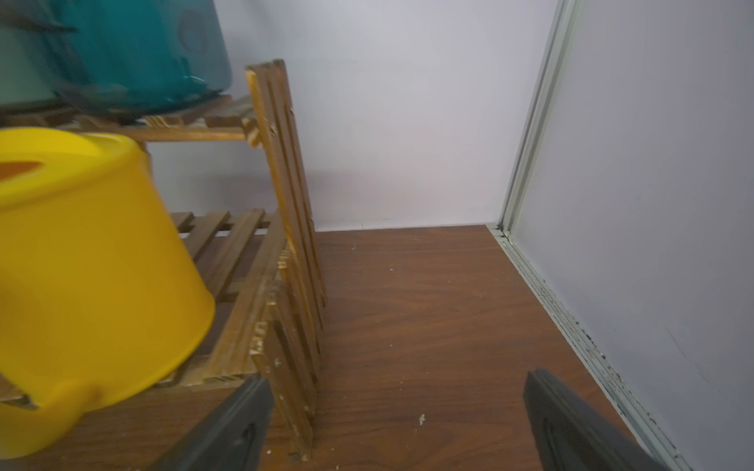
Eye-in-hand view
the yellow can @ (81, 265) lateral position vs fingertips = 139 millimetres to the left
gripper approach distance the yellow can @ (81, 265) = 37 millimetres
